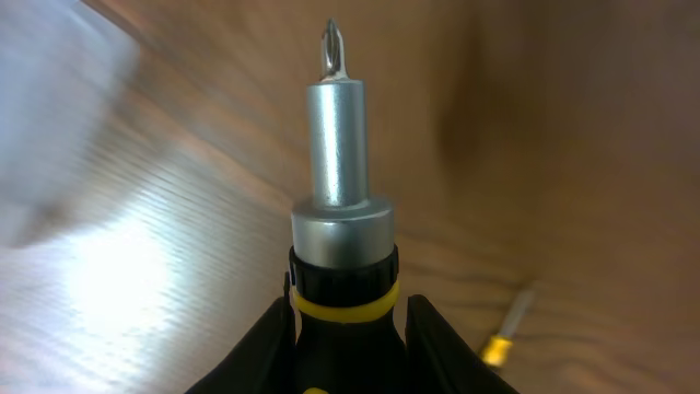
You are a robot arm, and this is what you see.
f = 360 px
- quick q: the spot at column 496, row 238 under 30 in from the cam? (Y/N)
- Y
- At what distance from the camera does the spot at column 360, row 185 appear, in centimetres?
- 8.6 cm
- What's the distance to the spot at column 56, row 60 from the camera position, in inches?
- 8.3 in
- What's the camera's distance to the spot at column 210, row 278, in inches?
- 9.9 in
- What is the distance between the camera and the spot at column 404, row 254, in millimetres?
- 269 mm
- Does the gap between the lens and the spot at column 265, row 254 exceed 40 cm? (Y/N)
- N
